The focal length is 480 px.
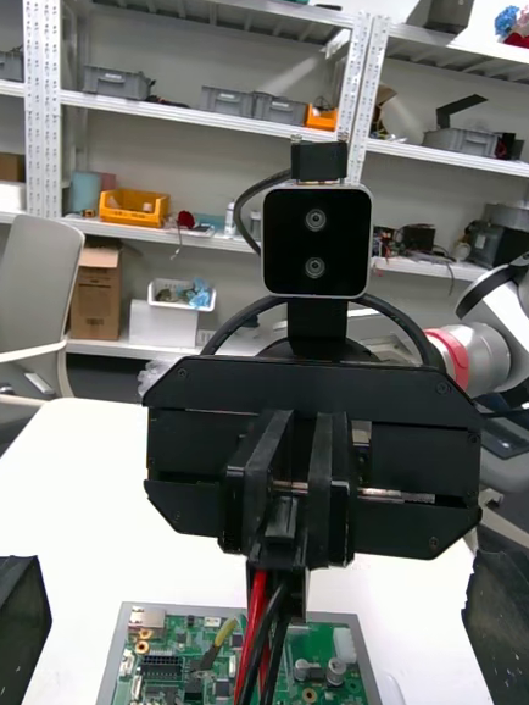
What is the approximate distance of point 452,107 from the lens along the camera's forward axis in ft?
8.238

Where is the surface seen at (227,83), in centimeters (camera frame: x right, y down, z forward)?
(-19.4, -140.6, 248.3)

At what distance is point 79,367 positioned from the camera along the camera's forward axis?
2.598 metres

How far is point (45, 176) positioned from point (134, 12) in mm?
940

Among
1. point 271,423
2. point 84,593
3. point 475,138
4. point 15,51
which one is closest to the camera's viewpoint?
point 271,423

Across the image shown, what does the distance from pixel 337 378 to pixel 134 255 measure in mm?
2706

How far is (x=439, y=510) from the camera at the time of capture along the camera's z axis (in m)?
0.145

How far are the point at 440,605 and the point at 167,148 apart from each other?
257.2cm

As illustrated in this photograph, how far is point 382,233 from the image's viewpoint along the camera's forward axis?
8.441 feet

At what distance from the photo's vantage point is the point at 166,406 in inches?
6.64

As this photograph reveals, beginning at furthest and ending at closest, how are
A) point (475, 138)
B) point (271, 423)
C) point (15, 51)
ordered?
point (475, 138), point (15, 51), point (271, 423)

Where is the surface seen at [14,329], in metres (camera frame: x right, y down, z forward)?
(-0.733, -0.066, 1.400)

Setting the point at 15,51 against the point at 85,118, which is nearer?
the point at 15,51

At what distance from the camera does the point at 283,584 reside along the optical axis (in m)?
0.104

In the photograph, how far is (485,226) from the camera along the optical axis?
2745 mm

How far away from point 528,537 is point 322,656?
1638 mm

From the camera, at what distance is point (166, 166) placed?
2636mm

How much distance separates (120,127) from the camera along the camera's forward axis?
254.8 cm

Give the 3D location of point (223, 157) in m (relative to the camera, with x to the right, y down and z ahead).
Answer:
(-0.225, -1.074, 2.633)

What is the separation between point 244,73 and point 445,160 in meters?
1.127

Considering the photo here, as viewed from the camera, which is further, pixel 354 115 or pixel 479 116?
pixel 479 116

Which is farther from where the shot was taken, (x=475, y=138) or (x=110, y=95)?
(x=475, y=138)

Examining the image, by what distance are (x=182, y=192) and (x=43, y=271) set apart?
4.867 ft
